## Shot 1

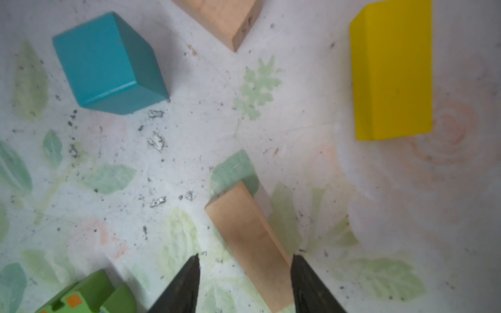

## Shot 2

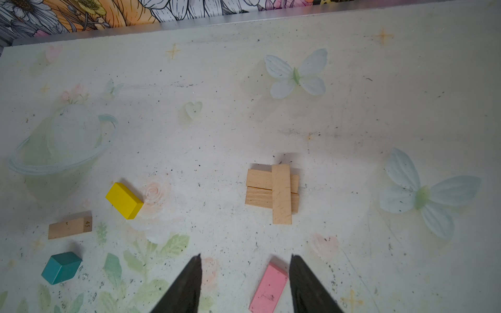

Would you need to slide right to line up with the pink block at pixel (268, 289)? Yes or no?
yes
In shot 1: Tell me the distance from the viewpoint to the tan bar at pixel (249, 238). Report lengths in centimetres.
10.1
